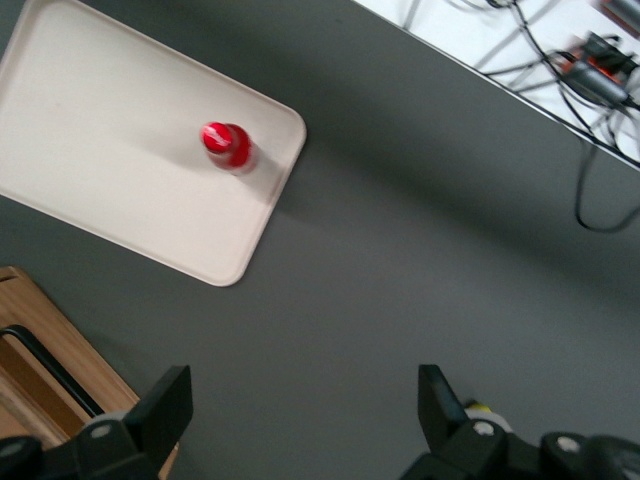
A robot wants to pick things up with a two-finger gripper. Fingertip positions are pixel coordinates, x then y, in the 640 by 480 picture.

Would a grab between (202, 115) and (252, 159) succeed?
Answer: Yes

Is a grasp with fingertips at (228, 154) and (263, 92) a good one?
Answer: No

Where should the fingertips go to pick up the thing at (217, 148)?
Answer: [[209, 174], [241, 111]]

